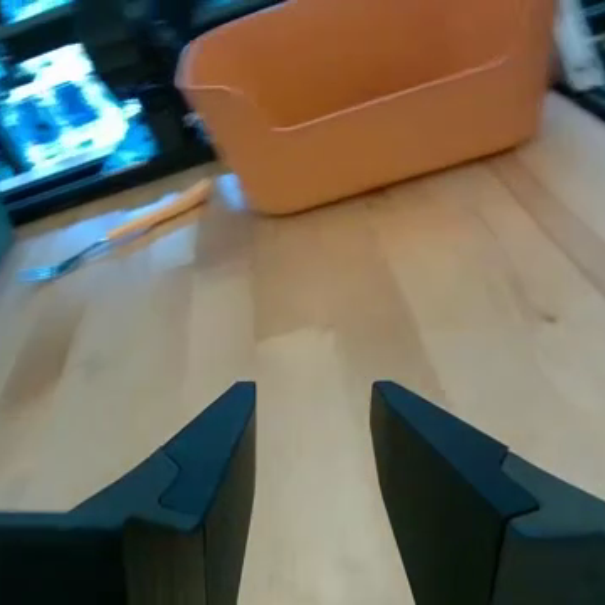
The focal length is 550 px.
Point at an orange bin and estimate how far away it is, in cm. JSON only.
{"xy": [330, 128], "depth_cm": 37.9}
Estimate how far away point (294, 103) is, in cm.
51.2
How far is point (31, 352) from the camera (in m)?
0.409
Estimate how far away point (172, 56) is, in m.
0.517
